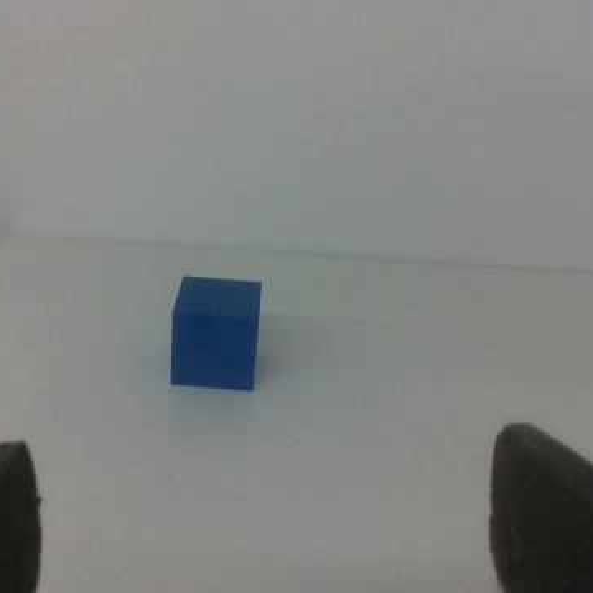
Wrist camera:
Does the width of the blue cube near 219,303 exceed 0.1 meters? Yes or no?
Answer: No.
